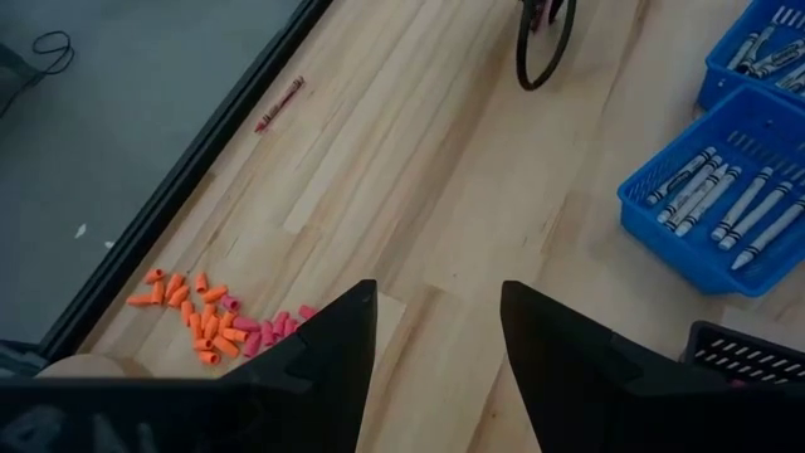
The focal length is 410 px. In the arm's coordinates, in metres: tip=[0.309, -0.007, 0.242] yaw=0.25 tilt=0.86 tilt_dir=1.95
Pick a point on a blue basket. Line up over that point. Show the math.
Blue basket: pixel (752, 126)
Where the gripper would land: (466, 401)
Error right in the picture ≈ 0.260 m
Error up in the picture ≈ 0.207 m
Picture right, in the arm's axes = (cos(yaw), sin(yaw)) = (cos(0.25), sin(0.25)) = (0.969, 0.247)
Picture up, in the arm's axes = (-sin(yaw), cos(yaw)) = (-0.247, 0.969)
Move = error right × picture right + error up × picture up = 0.260 × (0.969, 0.247) + 0.207 × (-0.247, 0.969) = (0.201, 0.265) m
New position = tip + move = (0.309, -0.007) + (0.201, 0.265) = (0.510, 0.258) m
Distance to move = √(0.201² + 0.265²) = 0.333 m
Lined up to begin with (within 0.02 m)? 0.333 ≥ 0.02, so no
